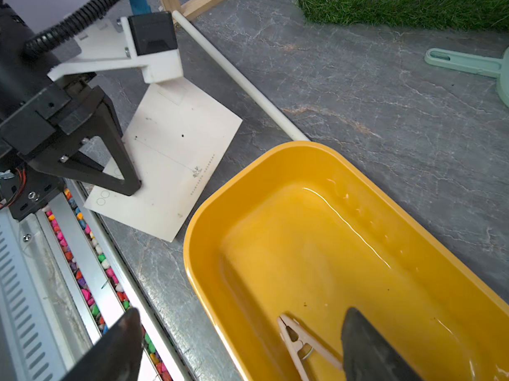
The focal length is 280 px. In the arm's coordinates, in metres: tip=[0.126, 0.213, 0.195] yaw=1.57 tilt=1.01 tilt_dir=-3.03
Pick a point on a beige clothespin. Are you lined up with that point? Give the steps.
Beige clothespin: pixel (297, 349)
Spot straight below the gripper: (276, 339)
Gap right in the image ~ 0.018 m
Gap up in the image ~ -0.008 m
Image right, in the arm's axes = (cos(yaw), sin(yaw)) = (cos(1.57), sin(1.57)) = (0.001, 1.000)
Image up, in the arm's axes = (-sin(yaw), cos(yaw)) = (-1.000, 0.001)
Move = gap right * image right + gap up * image up = 0.018 * (0.001, 1.000) + (-0.008) * (-1.000, 0.001) = (0.008, 0.018) m
Goal = tip + move = (0.126, 0.213) + (0.008, 0.018) = (0.134, 0.231) m
Length of the move = sqrt(0.008**2 + 0.018**2) = 0.01970 m
Lined up (within 0.02 m)? 0.01970 < 0.02, so yes
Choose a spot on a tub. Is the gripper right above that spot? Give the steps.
Tub: pixel (196, 261)
Spot straight below the gripper: (276, 339)
Gap right in the image ~ -0.062 m
Gap up in the image ~ 0.052 m
Image right, in the arm's axes = (cos(yaw), sin(yaw)) = (cos(1.57), sin(1.57)) = (0.001, 1.000)
Image up, in the arm's axes = (-sin(yaw), cos(yaw)) = (-1.000, 0.001)
Move = gap right * image right + gap up * image up = -0.062 * (0.001, 1.000) + 0.052 * (-1.000, 0.001) = (-0.052, -0.062) m
Goal = tip + move = (0.126, 0.213) + (-0.052, -0.062) = (0.074, 0.151) m
Length of the move = sqrt((-0.052)**2 + (-0.062)**2) = 0.081 m
Lined up (within 0.02 m)? 0.081 >= 0.02, so no
